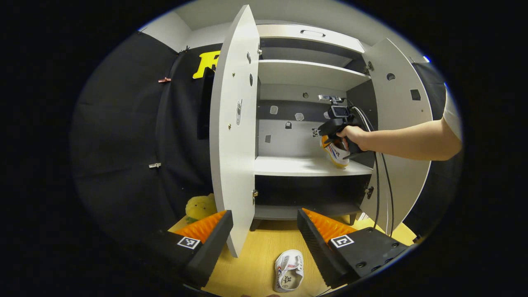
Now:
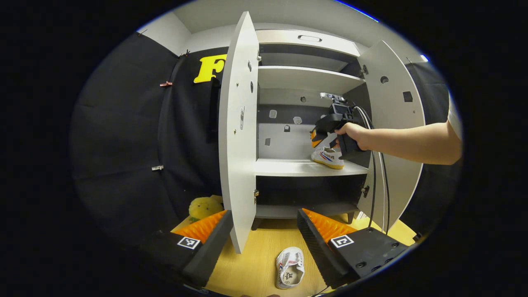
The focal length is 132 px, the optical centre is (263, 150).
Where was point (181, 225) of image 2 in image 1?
[178, 225]
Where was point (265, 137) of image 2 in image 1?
[266, 134]
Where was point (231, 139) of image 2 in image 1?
[225, 135]
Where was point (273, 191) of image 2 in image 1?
[273, 191]
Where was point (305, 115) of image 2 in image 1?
[307, 111]
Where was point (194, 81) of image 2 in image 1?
[193, 76]
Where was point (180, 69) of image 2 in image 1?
[179, 65]
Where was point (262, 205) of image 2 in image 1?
[261, 205]
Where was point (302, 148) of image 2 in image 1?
[304, 146]
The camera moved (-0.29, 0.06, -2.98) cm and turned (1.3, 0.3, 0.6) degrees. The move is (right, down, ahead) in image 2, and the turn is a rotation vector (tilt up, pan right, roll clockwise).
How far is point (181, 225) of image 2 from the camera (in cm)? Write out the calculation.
In image 1: (178, 225)
Lens distortion: too large to triangulate
Estimated depth ≈ 44.3 cm
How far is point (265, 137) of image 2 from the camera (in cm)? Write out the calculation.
In image 1: (266, 134)
Lens distortion: small
Without the rotation = (266, 134) rotated by (-1.3, -0.3, -0.6) degrees = (265, 137)
Disparity in x = 265 - 265 = 0 px, too small to triangulate
Estimated depth ≈ 73.5 cm
